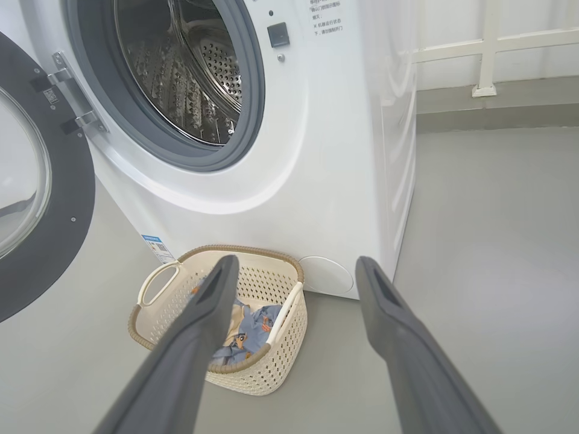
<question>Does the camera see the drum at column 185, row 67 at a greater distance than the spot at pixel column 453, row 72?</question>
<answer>no</answer>
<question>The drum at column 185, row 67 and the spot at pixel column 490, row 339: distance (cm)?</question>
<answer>84.6 cm</answer>
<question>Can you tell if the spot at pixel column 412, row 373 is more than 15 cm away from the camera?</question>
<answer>no</answer>
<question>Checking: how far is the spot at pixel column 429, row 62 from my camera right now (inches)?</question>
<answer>45.7 in</answer>
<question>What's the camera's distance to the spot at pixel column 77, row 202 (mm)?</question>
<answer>540 mm</answer>
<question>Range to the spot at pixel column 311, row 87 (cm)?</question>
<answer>34.9 cm</answer>
